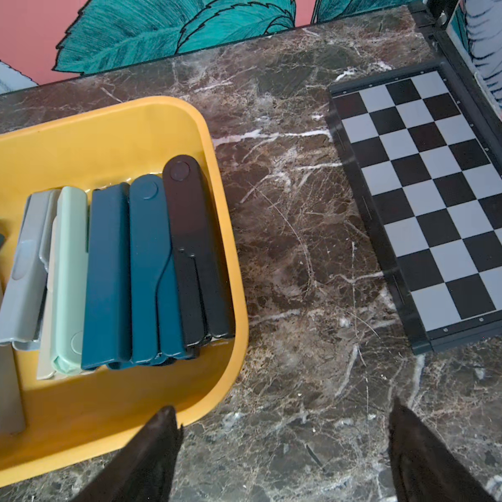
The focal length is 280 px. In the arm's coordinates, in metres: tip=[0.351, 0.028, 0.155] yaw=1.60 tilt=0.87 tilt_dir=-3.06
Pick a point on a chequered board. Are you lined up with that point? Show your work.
Chequered board: at (447, 205)
Spot straight below the gripper: (294, 401)
Gap right in the picture ~ 0.132 m
Gap up in the picture ~ 0.141 m
Picture right, in the arm's axes = (cos(yaw), sin(yaw)) = (cos(1.60), sin(1.60)) = (-0.029, 1.000)
Picture up, in the arm's axes = (-sin(yaw), cos(yaw)) = (-1.000, -0.029)
Move = gap right * picture right + gap up * picture up = 0.132 * (-0.029, 1.000) + 0.141 * (-1.000, -0.029) = (-0.145, 0.128) m
Goal = tip + move = (0.351, 0.028) + (-0.145, 0.128) = (0.206, 0.156) m
Length of the move = sqrt((-0.145)**2 + 0.128**2) = 0.193 m
Lined up (within 0.02 m)? 0.193 >= 0.02, so no
